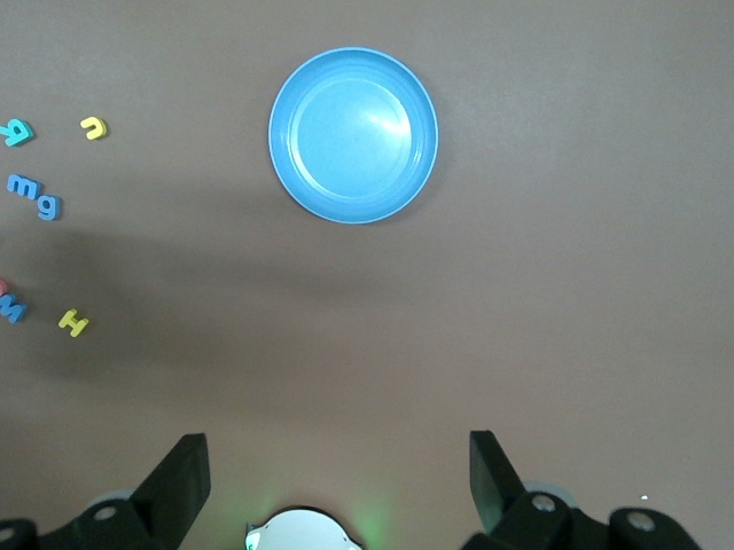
How far must the fingertips go to be at the blue plate seen at <352, 117>?
438 mm.
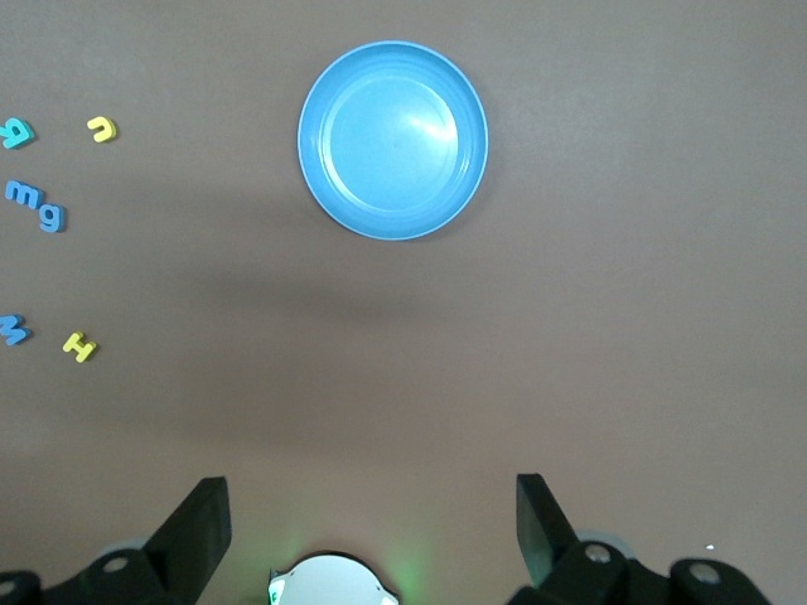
How far must the fingertips go to be at the blue plate seen at <394, 126>?
429 mm.
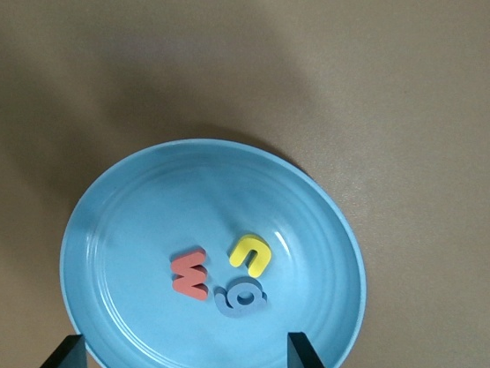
How far must the fingertips go to be at the sky blue plate seen at <177, 198>?
91 mm.
